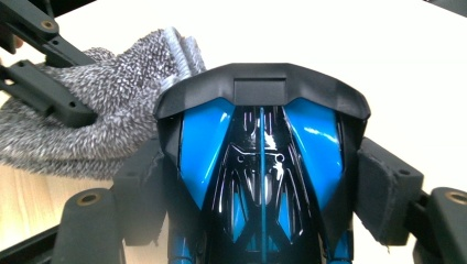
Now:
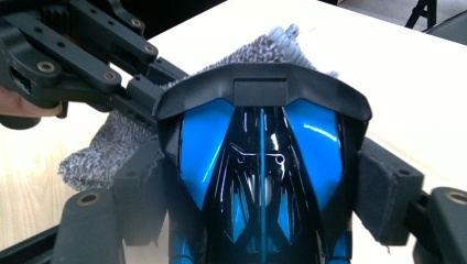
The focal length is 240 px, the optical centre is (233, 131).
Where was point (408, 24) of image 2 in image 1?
out of view
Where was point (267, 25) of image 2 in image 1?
out of view
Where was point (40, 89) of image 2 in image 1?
out of view
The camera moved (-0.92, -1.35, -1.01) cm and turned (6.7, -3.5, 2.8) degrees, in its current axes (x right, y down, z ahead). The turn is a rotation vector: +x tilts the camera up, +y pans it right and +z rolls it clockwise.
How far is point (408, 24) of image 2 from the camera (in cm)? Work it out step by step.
In image 1: out of view, so can't triangulate
Depth by eye ≈ 70.2 cm
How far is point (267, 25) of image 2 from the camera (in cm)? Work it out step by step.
In image 1: out of view, so can't triangulate
Depth by eye ≈ 42.7 cm
